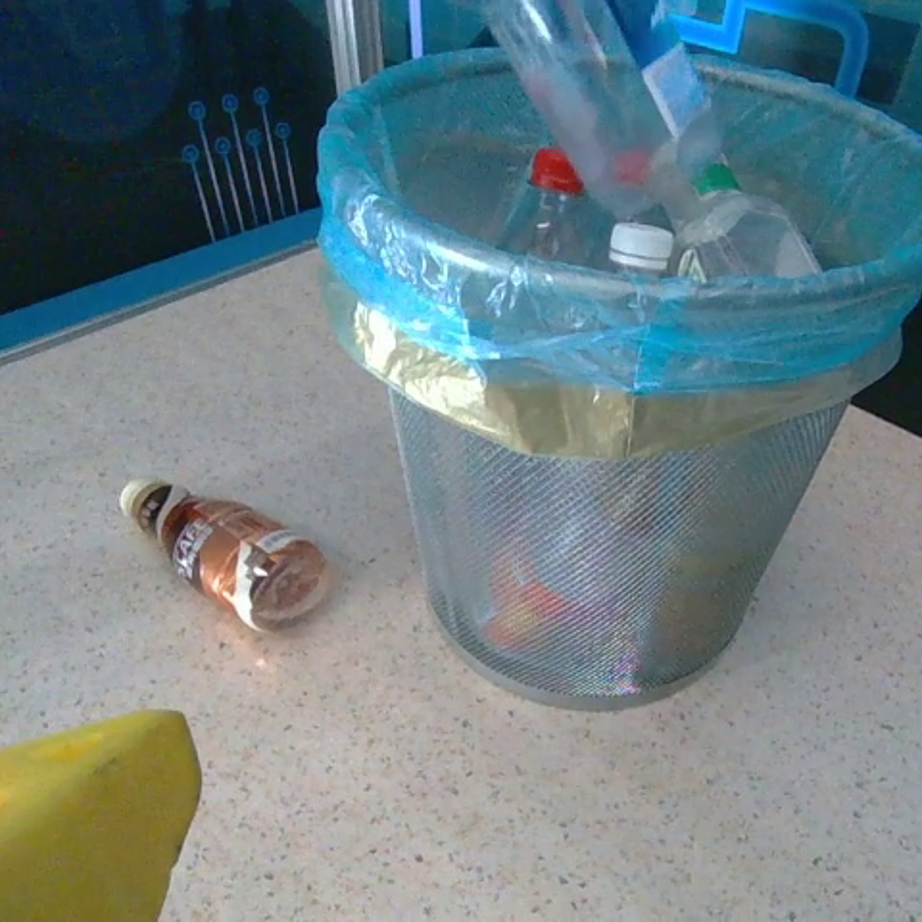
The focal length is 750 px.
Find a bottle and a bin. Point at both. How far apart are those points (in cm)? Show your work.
Bottle: at (260, 571), depth: about 41.5 cm
Bin: at (615, 436), depth: about 25.1 cm
Offset in the image plane: about 19.5 cm
Depth offset = 41.5 - 25.1 = 16.4 cm
Total distance = sqrt(offset in the image plane^2 + depth offset^2) = sqrt(19.5^2 + 16.4^2) = 25.5 cm
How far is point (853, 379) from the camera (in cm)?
28.6
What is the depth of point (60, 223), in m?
0.71
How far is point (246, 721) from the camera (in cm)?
41.1
